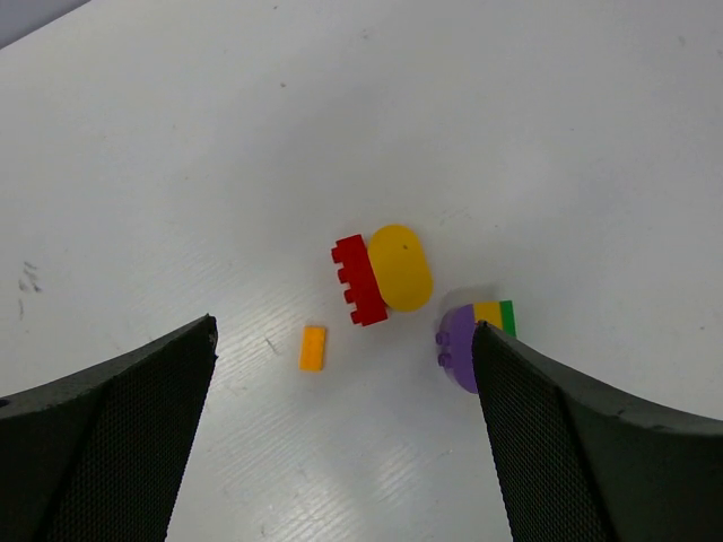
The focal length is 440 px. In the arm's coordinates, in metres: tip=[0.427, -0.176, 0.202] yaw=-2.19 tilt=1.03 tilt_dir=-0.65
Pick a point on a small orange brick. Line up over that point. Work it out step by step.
Small orange brick: pixel (313, 347)
Where the gripper would land: (342, 335)
Error right in the image: about -0.022 m
Error up in the image: about -0.009 m
Image right, in the arm's axes = (cos(yaw), sin(yaw)) = (cos(-2.19), sin(-2.19)) = (-0.580, -0.814)
Image up, in the arm's axes = (-sin(yaw), cos(yaw)) = (0.814, -0.580)
Move = error right * image right + error up * image up = -0.022 * (-0.580, -0.814) + (-0.009) * (0.814, -0.580) = (0.005, 0.023) m
New position = tip + move = (0.427, -0.176) + (0.005, 0.023) = (0.432, -0.153) m
Length of the move = sqrt(0.005^2 + 0.023^2) = 0.024 m
Already lined up (within 0.02 m)? 0.024 >= 0.02, so no
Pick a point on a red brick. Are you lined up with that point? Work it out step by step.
Red brick: pixel (359, 280)
Where the gripper would land: (342, 335)
Error right in the image: about 0.011 m
Error up in the image: about 0.038 m
Image right, in the arm's axes = (cos(yaw), sin(yaw)) = (cos(-2.19), sin(-2.19)) = (-0.580, -0.814)
Image up, in the arm's axes = (-sin(yaw), cos(yaw)) = (0.814, -0.580)
Move = error right * image right + error up * image up = 0.011 * (-0.580, -0.814) + 0.038 * (0.814, -0.580) = (0.025, -0.031) m
New position = tip + move = (0.427, -0.176) + (0.025, -0.031) = (0.452, -0.207) m
Length of the move = sqrt(0.025^2 + (-0.031)^2) = 0.040 m
Lined up (within 0.02 m)? 0.040 >= 0.02, so no
